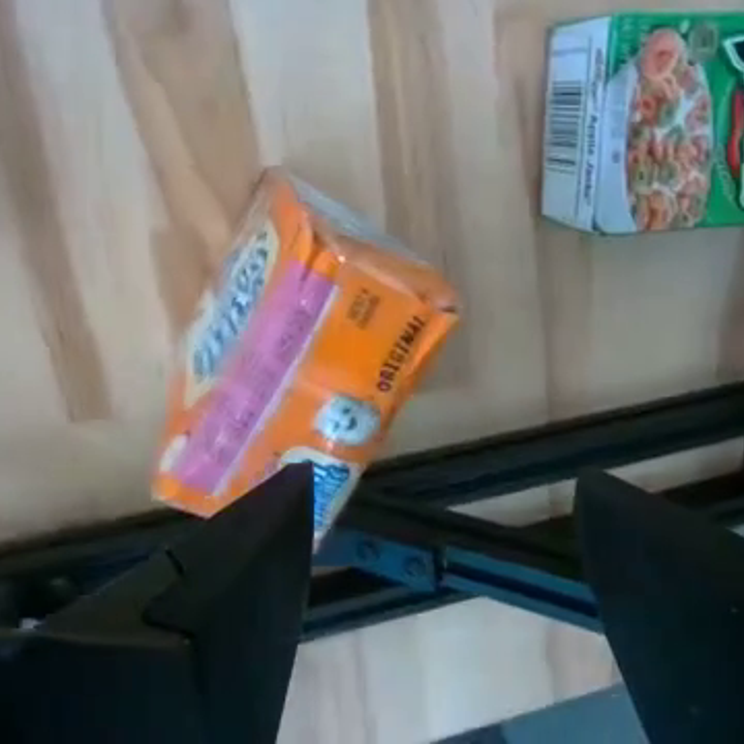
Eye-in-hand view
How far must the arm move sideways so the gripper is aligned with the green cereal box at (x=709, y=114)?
10 cm to the right
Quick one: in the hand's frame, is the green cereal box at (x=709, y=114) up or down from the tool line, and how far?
6 cm up
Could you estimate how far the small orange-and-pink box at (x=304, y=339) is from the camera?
14 cm
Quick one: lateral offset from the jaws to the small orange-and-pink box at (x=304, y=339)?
3 cm to the left
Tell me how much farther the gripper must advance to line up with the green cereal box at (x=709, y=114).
15 cm
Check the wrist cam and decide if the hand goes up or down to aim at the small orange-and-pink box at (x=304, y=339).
Up
